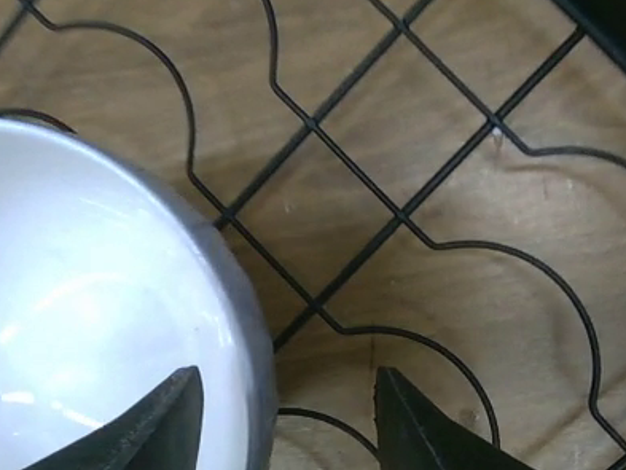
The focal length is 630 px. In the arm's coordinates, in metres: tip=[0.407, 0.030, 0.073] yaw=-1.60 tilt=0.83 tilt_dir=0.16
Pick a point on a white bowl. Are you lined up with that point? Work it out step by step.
White bowl: pixel (5, 285)
Where the gripper would land, going straight down: (286, 384)
Offset right in the image ≈ -0.080 m
Offset up in the image ≈ 0.024 m
Image right, in the arm's axes = (cos(yaw), sin(yaw)) = (cos(-1.60), sin(-1.60)) = (-0.029, -1.000)
Image up, in the arm's axes = (-sin(yaw), cos(yaw)) = (1.000, -0.029)
Move = offset right × image right + offset up × image up = -0.080 × (-0.029, -1.000) + 0.024 × (1.000, -0.029) = (0.026, 0.079) m
New position = tip + move = (0.407, 0.030) + (0.026, 0.079) = (0.433, 0.109) m
Distance to move = √(0.026² + 0.079²) = 0.083 m
Lined up (within 0.02 m)? 0.083 ≥ 0.02, so no
